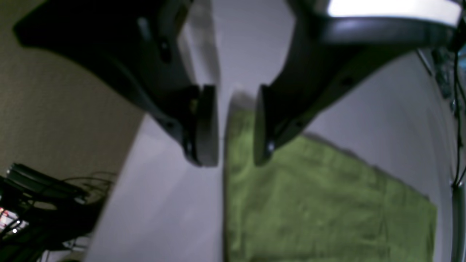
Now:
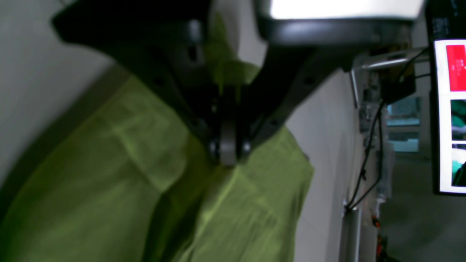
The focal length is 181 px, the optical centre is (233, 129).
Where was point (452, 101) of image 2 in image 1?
out of view
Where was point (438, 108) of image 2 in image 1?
out of view
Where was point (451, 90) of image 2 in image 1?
out of view
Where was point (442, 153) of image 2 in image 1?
out of view
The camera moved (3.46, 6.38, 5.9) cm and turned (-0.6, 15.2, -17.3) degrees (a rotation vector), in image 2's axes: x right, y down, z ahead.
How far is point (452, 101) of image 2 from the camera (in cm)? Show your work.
In image 1: out of view, so can't triangulate
Estimated depth ≈ 48.5 cm
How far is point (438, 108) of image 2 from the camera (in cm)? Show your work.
In image 1: out of view, so can't triangulate
Estimated depth ≈ 50.2 cm
